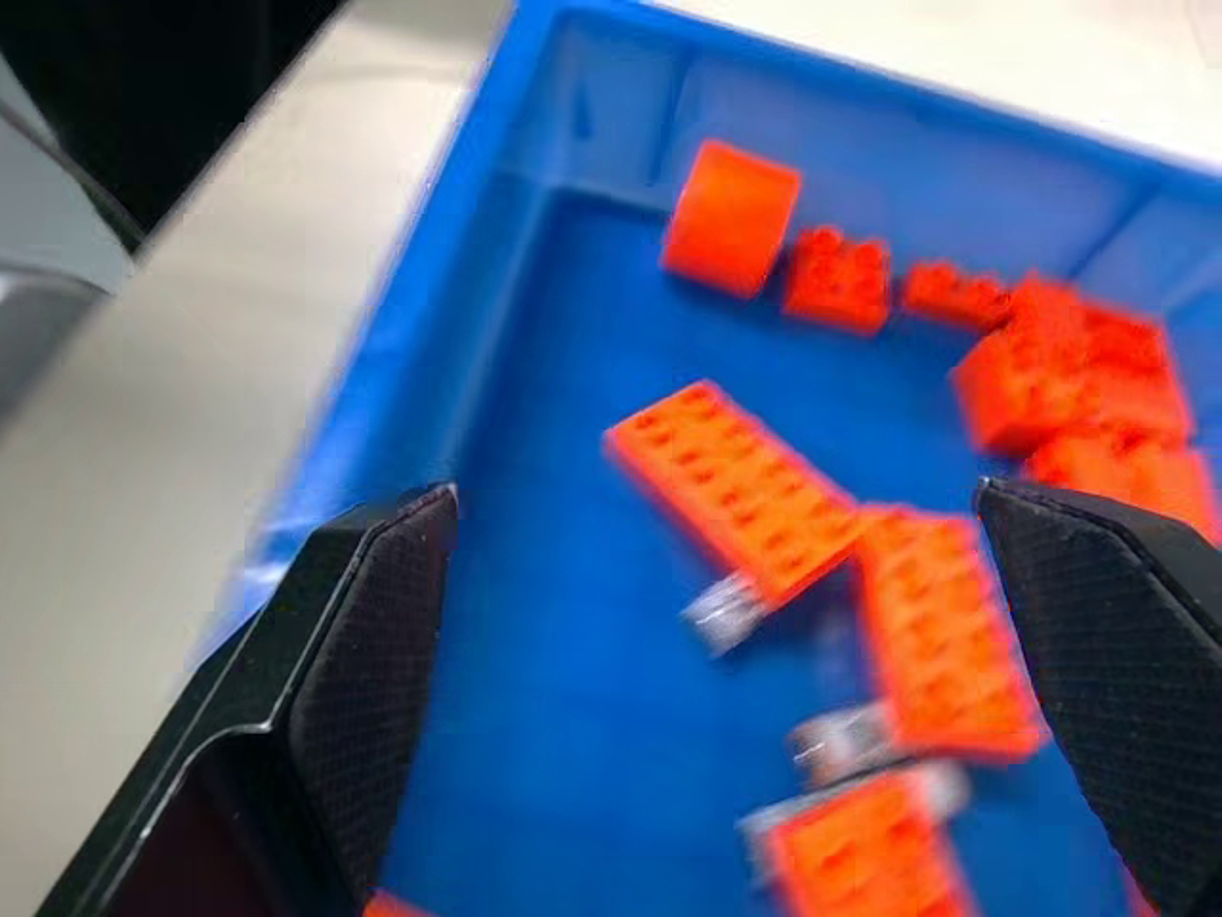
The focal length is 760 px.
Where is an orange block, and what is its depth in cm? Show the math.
Position in the image: (722, 239)
Edge pixels: (707, 284), (754, 157)
Span in pixels = √((754 − 707)² + (284 − 157)²) = 135 px
True span ≈ 4.0 cm
Depth = focal length × true span ÷ span in pixels = 760 × 4.0 ÷ 135 = 22.5 cm
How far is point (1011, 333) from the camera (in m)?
0.236
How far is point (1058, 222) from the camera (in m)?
0.241
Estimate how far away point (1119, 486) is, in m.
0.212
